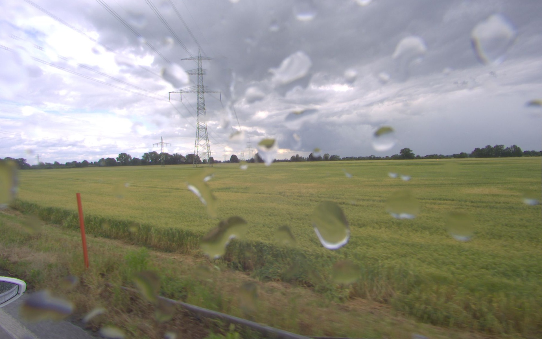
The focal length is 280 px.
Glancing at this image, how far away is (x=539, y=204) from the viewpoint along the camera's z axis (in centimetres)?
1452

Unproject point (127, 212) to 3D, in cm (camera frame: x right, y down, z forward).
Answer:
(-700, 174, 1350)

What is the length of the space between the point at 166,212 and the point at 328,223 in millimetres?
7775

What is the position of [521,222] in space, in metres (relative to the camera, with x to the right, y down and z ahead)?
(9.36, 1.71, 10.39)

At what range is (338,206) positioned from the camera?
1454 cm

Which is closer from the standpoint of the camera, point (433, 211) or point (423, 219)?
point (423, 219)

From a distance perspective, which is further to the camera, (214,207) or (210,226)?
(214,207)

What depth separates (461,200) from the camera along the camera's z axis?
53.3 ft

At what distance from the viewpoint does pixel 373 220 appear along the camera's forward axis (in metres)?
10.9

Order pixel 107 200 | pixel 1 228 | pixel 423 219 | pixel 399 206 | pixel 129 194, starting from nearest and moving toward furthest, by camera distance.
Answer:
pixel 1 228
pixel 423 219
pixel 399 206
pixel 107 200
pixel 129 194

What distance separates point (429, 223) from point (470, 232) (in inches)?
57.0

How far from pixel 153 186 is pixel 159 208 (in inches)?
735

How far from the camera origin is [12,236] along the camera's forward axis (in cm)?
641

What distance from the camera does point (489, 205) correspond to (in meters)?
14.4

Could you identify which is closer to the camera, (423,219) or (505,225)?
(505,225)

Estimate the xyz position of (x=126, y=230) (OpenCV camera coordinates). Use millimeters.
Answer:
(-5317, 1976, 10144)

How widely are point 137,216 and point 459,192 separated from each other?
20962 mm

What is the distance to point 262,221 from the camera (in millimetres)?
11253

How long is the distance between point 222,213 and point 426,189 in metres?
19.1

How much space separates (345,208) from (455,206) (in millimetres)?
5962

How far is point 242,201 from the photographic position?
56.3 ft

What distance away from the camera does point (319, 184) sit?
30.2 metres

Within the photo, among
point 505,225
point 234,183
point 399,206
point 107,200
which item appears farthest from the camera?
point 234,183
